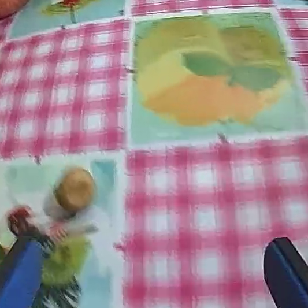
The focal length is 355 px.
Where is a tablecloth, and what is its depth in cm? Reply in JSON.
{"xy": [227, 214], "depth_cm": 20.2}
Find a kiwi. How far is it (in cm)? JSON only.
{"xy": [75, 188], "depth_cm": 20.4}
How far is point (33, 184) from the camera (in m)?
0.234
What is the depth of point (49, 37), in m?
0.301
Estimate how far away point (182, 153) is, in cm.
22.5
